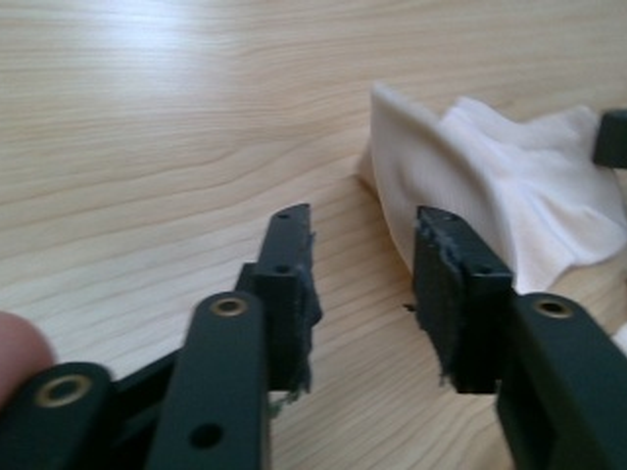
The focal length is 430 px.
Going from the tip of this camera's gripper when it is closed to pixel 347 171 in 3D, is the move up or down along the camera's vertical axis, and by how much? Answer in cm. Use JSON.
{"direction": "up", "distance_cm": 3.2}

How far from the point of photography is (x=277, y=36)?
0.20 metres

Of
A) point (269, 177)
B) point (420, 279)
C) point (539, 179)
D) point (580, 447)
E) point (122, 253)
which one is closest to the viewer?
point (580, 447)

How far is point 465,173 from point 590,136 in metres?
0.12

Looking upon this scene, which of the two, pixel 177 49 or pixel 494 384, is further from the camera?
pixel 177 49

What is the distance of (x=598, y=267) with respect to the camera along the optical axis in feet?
0.60

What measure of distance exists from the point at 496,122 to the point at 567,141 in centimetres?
3.5

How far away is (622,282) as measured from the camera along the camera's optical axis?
18.2cm

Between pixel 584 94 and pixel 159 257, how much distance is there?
261 millimetres

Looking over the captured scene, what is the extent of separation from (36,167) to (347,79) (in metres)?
0.13

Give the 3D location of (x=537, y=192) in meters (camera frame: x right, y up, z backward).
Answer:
(0.102, 0.019, -0.190)

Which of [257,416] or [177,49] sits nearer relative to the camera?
[257,416]

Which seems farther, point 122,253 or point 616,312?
point 616,312

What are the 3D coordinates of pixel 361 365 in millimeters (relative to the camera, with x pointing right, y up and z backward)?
(15, -40, -130)

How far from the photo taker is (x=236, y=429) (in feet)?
0.16

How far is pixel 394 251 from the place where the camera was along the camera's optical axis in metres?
0.15

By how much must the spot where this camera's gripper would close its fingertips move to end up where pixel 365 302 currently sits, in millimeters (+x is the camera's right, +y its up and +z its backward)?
(5, -15, -27)

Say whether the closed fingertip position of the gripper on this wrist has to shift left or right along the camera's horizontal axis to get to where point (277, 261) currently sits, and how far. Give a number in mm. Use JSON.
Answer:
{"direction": "left", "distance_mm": 19}

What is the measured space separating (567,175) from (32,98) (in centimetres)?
22.2

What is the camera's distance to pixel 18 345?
0.06 m

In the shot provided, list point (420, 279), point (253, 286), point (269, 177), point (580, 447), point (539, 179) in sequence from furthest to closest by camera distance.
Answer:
point (539, 179) > point (269, 177) > point (420, 279) > point (253, 286) > point (580, 447)

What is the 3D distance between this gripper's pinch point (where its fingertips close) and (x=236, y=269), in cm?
4.1

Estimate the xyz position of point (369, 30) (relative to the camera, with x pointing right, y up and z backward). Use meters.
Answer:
(0.029, 0.106, -0.220)

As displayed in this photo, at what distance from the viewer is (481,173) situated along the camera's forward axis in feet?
0.40

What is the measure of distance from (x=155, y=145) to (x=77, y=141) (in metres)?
0.02

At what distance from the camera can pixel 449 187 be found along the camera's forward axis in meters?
0.13

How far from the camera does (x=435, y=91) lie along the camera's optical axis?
0.690 ft
